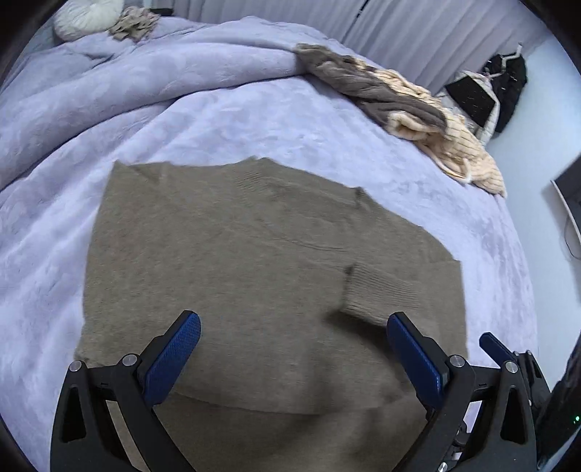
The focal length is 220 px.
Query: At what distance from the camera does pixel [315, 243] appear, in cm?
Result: 21.6 centimetres
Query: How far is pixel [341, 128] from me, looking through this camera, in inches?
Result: 13.3 inches
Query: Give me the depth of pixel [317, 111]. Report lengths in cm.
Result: 34.2 centimetres
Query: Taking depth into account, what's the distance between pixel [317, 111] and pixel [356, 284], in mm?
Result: 309 millimetres
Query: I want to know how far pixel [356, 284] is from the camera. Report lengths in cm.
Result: 19.8 centimetres
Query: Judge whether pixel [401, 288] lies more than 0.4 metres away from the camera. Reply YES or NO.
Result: NO
